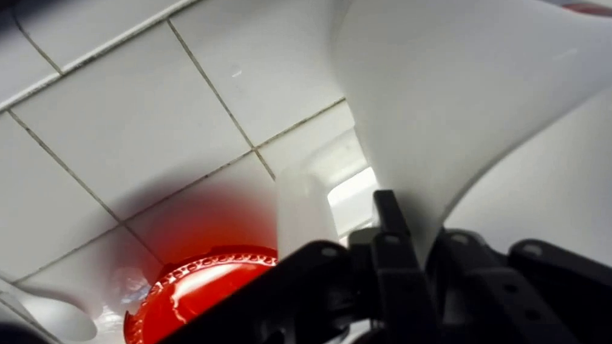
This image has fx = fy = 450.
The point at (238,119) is 0.000 meters above the work surface.
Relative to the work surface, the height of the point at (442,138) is 0.175 meters.
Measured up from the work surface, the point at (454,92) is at 0.164 meters.
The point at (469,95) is 0.171 meters above the work surface.
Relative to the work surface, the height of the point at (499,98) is 0.182 meters.
